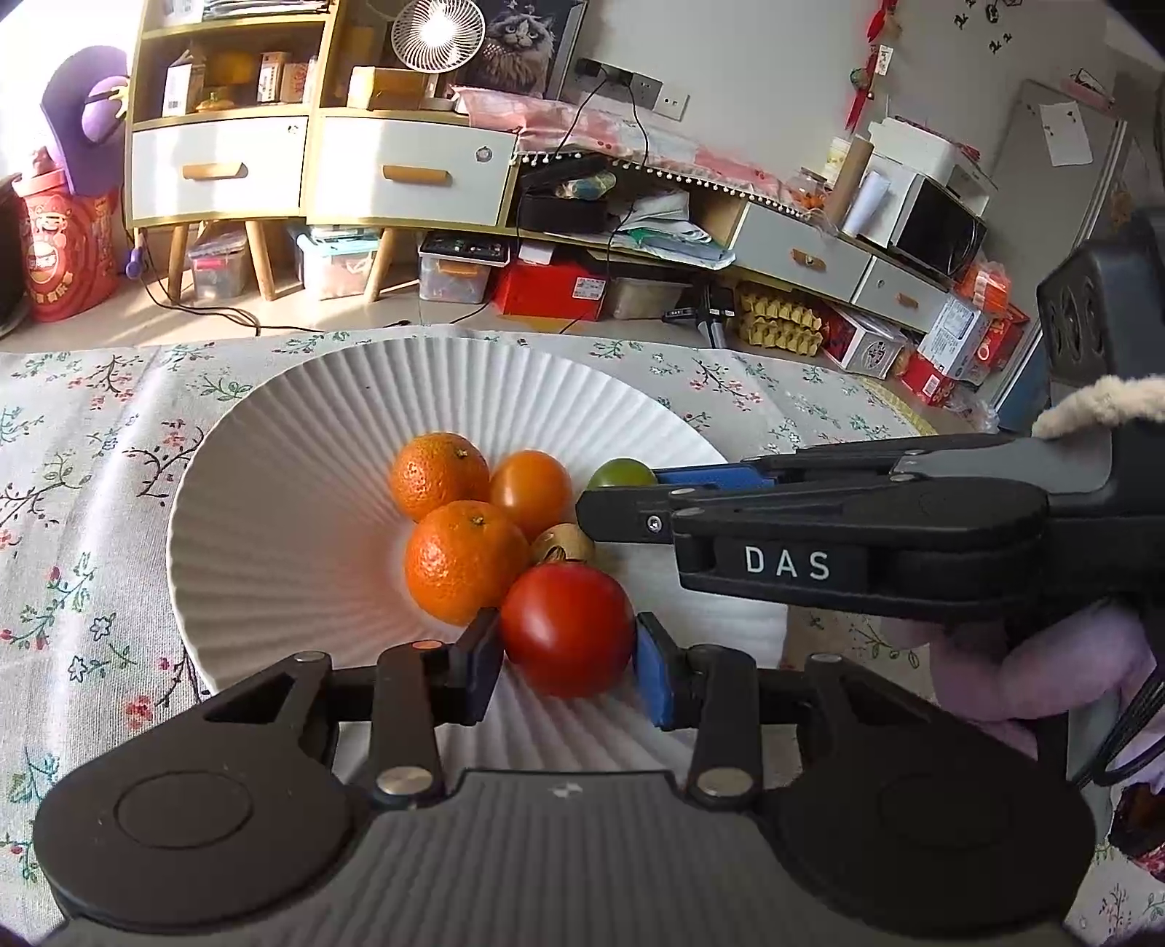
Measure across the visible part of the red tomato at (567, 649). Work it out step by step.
Actual span ≈ 3.6 cm
Edge pixels: (567, 562), (567, 697)
Apparent span = 697 − 562 = 135 px
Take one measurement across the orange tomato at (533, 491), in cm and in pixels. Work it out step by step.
Actual span ≈ 3.1 cm
Edge pixels: (503, 461), (563, 521)
Apparent span = √((563 − 503)² + (521 − 461)²) = 85 px
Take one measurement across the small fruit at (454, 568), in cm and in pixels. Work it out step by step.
Actual span ≈ 3.9 cm
Edge pixels: (418, 605), (506, 517)
Apparent span = √((506 − 418)² + (605 − 517)²) = 124 px
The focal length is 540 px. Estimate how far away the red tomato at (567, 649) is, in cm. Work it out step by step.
Depth = focal length × actual span ÷ apparent span = 540 × 3.6 ÷ 135 = 14.4 cm
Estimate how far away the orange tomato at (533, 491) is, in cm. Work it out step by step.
Depth = focal length × actual span ÷ apparent span = 540 × 3.1 ÷ 85 = 19.7 cm
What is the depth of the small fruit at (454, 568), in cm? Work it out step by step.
Depth = focal length × actual span ÷ apparent span = 540 × 3.9 ÷ 124 = 17.0 cm
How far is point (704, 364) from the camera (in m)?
0.376
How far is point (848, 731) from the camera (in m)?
0.065
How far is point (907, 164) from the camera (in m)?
1.059
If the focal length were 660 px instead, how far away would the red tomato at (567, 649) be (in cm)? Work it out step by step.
Depth = focal length × actual span ÷ apparent span = 660 × 3.6 ÷ 135 = 17.6 cm
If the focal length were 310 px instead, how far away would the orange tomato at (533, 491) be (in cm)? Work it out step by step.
Depth = focal length × actual span ÷ apparent span = 310 × 3.1 ÷ 85 = 11.3 cm
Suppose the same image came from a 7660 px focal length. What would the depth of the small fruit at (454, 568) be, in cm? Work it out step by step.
Depth = focal length × actual span ÷ apparent span = 7660 × 3.9 ÷ 124 = 240.9 cm
